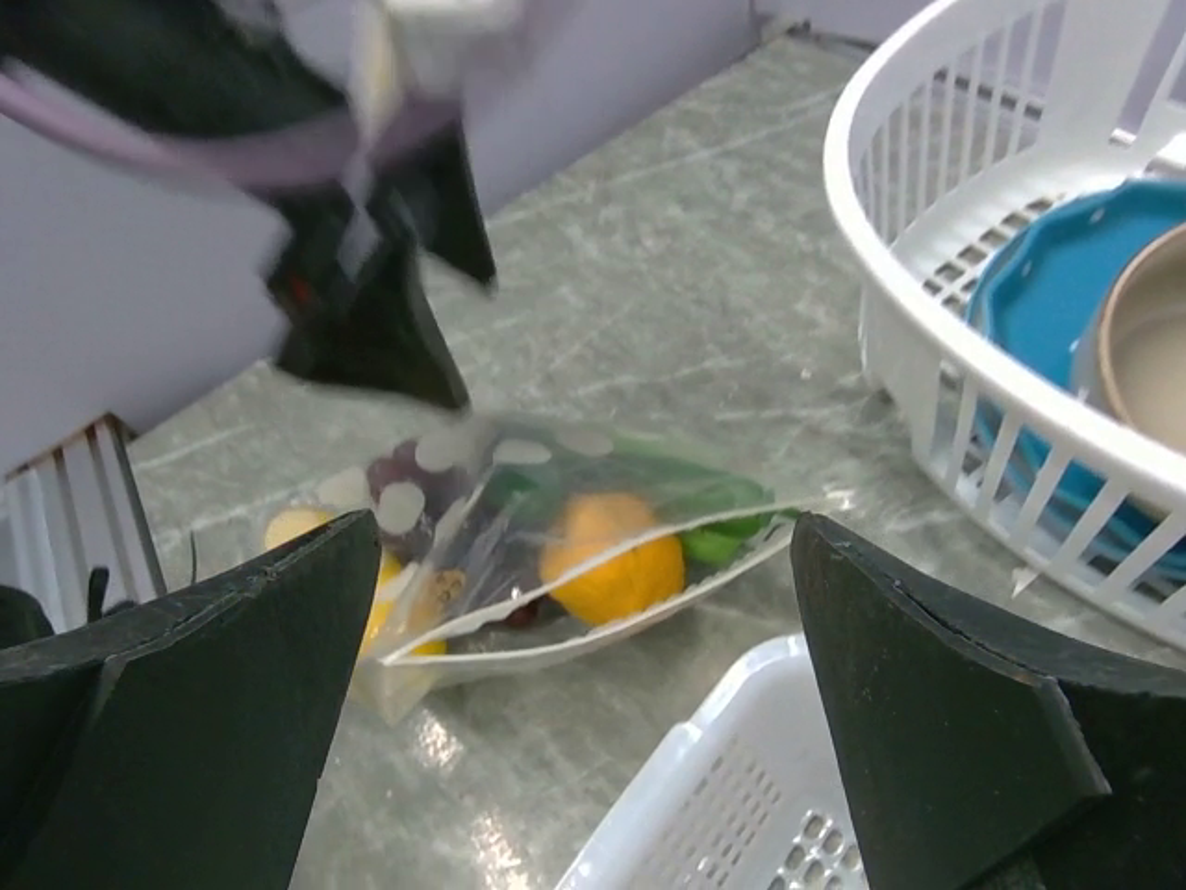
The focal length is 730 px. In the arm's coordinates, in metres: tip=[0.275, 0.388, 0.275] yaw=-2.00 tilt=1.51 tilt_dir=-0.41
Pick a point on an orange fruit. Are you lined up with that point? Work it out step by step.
Orange fruit: at (614, 557)
Spot straight below the gripper: (690, 731)
Error right in the image ≈ -0.034 m
Error up in the image ≈ 0.086 m
Image right, in the arm's axes = (cos(yaw), sin(yaw)) = (cos(-2.00), sin(-2.00)) = (-0.416, -0.909)
Image up, in the arm's axes = (-sin(yaw), cos(yaw)) = (0.909, -0.416)
Move = error right × image right + error up × image up = -0.034 × (-0.416, -0.909) + 0.086 × (0.909, -0.416) = (0.092, -0.005) m
New position = tip + move = (0.275, 0.388) + (0.092, -0.005) = (0.367, 0.383) m
Distance to move = √(0.092² + (-0.005)²) = 0.092 m
Lined up (within 0.02 m)? 0.092 ≥ 0.02, so no
